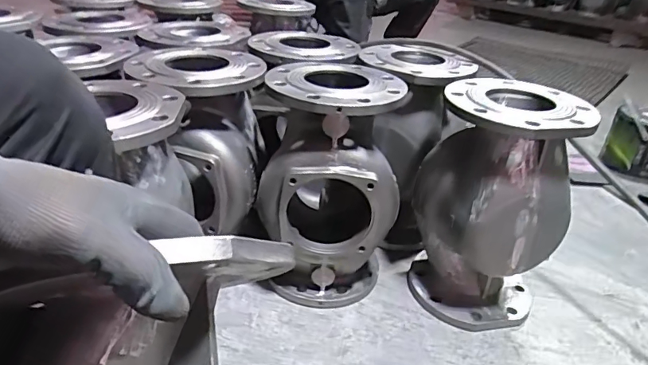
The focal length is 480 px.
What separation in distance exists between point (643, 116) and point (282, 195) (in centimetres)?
97.1

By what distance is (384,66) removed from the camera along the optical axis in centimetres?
81.0

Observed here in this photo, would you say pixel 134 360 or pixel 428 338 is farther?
pixel 428 338

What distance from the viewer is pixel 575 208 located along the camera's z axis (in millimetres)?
1110

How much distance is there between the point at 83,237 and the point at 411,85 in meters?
0.64

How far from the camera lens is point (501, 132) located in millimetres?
635

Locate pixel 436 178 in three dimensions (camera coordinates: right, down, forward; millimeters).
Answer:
(180, -6, 764)

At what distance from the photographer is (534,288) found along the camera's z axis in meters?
0.87

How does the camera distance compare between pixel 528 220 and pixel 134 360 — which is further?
pixel 528 220

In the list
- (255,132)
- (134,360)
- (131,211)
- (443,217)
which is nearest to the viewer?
(131,211)

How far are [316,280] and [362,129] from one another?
10.57 inches

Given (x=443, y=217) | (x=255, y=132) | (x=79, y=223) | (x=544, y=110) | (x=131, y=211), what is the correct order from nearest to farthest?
(x=79, y=223), (x=131, y=211), (x=544, y=110), (x=443, y=217), (x=255, y=132)

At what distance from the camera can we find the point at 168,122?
547 mm

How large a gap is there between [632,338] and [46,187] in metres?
0.89

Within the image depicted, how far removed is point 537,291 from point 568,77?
1.33 m

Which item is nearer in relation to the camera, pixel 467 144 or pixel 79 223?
pixel 79 223

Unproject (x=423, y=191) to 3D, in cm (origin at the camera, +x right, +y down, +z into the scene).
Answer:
(16.7, 1.5, 80.6)

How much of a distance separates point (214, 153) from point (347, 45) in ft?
1.16

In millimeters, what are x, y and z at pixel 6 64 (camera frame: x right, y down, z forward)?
(-220, -82, 331)

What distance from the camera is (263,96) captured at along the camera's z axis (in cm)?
87.3

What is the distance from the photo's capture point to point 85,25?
92.5 cm

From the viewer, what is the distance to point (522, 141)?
2.066 ft

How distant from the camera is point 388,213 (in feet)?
2.36
